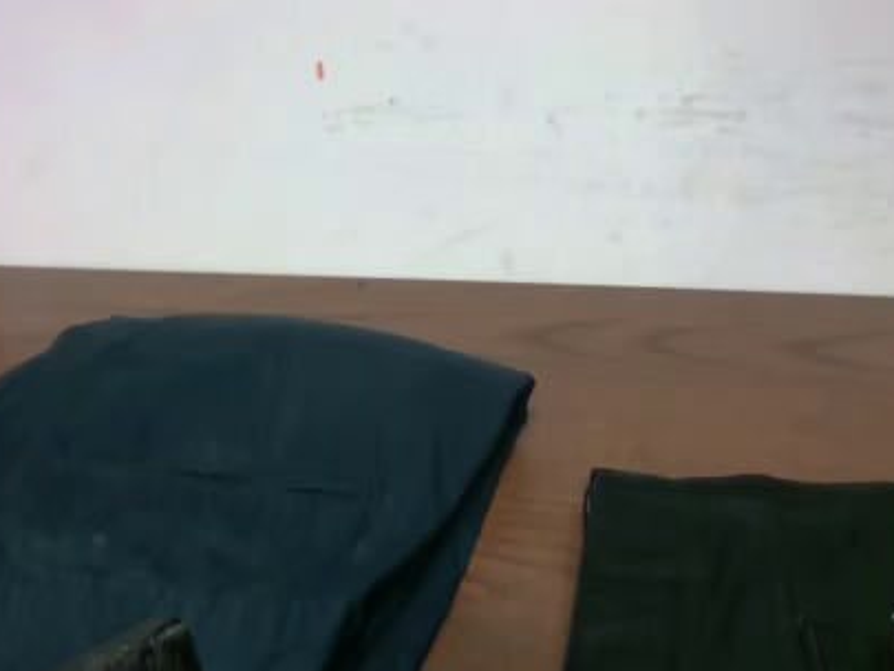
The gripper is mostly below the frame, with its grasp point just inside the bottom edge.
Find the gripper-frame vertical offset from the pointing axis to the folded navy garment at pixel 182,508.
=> Down by 10.0 centimetres
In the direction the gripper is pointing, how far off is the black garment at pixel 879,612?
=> 16.0 centimetres
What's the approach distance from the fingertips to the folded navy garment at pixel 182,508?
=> 17.7 centimetres
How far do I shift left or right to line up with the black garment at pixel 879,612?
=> Right by 14.3 centimetres
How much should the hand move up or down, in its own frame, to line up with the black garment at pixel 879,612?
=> Down by 14.1 centimetres
